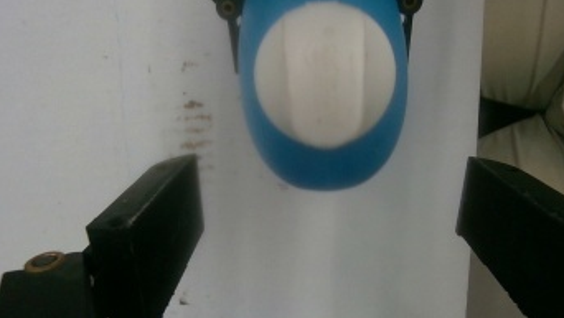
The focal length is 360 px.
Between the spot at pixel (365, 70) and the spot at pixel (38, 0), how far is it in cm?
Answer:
33.9 cm.
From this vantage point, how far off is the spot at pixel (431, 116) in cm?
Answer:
29.3 cm.
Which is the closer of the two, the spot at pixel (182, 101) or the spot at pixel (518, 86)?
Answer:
The spot at pixel (182, 101).
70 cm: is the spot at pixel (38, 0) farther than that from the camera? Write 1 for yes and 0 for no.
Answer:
0
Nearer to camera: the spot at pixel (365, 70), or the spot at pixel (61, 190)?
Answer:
The spot at pixel (365, 70).
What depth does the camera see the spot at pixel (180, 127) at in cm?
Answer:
31.1 cm.
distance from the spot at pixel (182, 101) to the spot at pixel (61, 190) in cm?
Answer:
13.8 cm.
